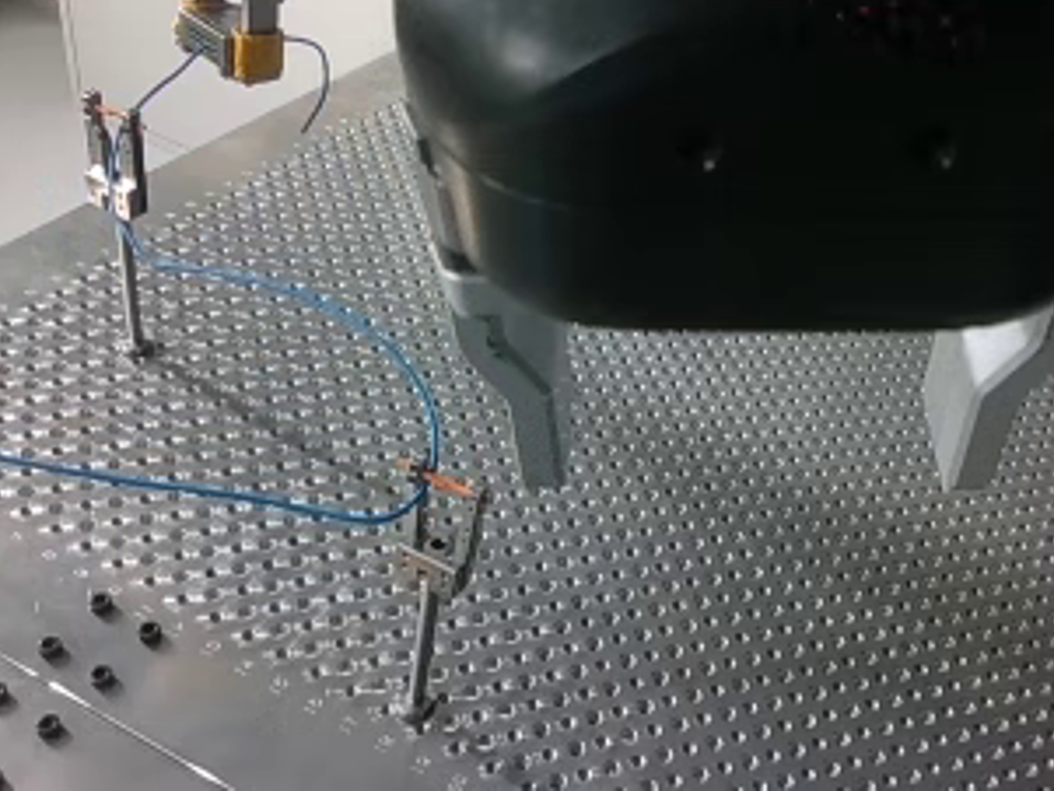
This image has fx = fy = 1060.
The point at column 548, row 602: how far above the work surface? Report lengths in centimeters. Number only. 0.0
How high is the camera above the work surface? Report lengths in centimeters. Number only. 48.0
